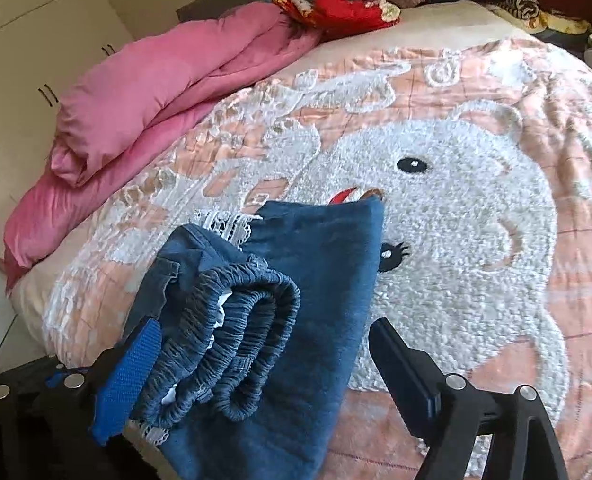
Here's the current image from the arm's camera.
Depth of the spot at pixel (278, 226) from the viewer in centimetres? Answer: 22.6 centimeters
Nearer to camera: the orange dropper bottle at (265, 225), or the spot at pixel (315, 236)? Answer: can't see any orange dropper bottle
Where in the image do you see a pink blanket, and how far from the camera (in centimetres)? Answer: (173, 90), 56.8 centimeters
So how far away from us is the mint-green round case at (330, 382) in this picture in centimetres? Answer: mint-green round case not visible
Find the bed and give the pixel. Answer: (504, 217)
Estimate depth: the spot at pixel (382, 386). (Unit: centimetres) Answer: 14.6 centimeters
